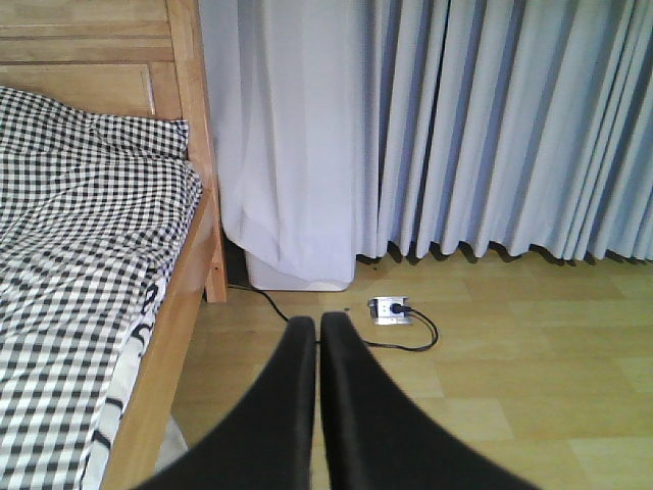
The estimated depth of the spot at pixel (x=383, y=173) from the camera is 1.6 m.
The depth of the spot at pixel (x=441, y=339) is 1.5 m.
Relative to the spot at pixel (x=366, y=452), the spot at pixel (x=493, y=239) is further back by 1.7 m.
